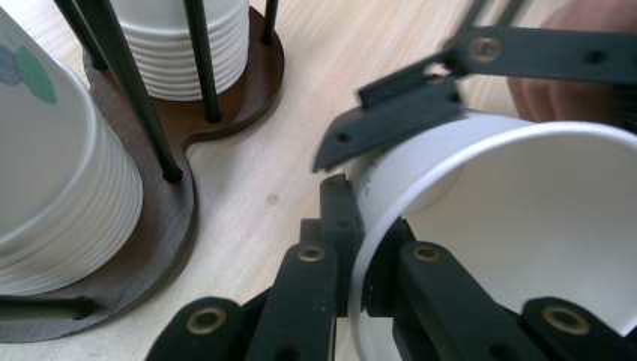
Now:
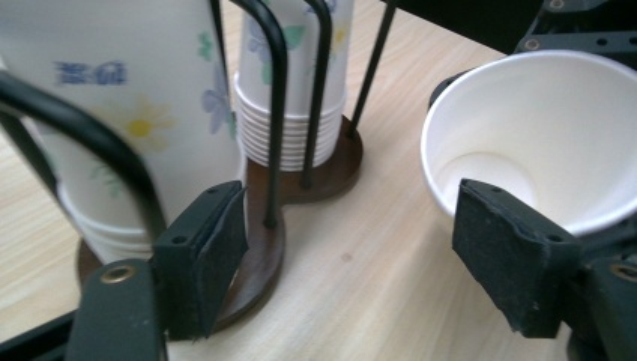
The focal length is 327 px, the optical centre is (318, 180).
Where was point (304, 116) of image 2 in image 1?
[184, 31]
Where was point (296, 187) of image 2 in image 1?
[202, 121]
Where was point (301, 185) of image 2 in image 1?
[206, 118]
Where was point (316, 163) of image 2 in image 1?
[220, 88]
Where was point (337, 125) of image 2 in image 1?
[243, 30]
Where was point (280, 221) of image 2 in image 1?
[185, 170]
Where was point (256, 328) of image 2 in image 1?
[175, 299]
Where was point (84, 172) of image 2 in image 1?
out of view
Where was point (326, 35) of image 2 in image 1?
out of view
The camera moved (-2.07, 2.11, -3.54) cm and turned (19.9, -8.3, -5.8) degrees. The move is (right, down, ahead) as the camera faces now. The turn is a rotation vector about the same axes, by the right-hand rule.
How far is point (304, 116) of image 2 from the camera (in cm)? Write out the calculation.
In image 1: (184, 31)
Lens distortion: small
Corrected for the turn = (184, 31) rotated by (-19.9, 8.3, 5.8) degrees = (254, 148)
Disparity in x = 254 - 304 = -50 px
Pixels from centre = 254 - 318 = -64 px
Depth = (focal length · move right - pixels from centre · move ahead) / disparity = (327 · (-2.07) - (-64) · (-3.54)) / (-50) = (-676.89 - 226.56) / (-50) = -903.45 / (-50) = 18.1 cm
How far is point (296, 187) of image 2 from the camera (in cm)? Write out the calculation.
In image 1: (202, 121)
Lens distortion: small
Corrected for the turn = (202, 121) rotated by (-19.9, 8.3, 5.8) degrees = (255, 227)
Disparity in x = 255 - 296 = -41 px
Pixels from centre = 255 - 318 = -63 px
Depth = (focal length · move right - pixels from centre · move ahead) / disparity = (327 · (-2.07) - (-63) · (-3.54)) / (-41) = (-676.89 - 223.02) / (-41) = -899.91 / (-41) = 21.9 cm
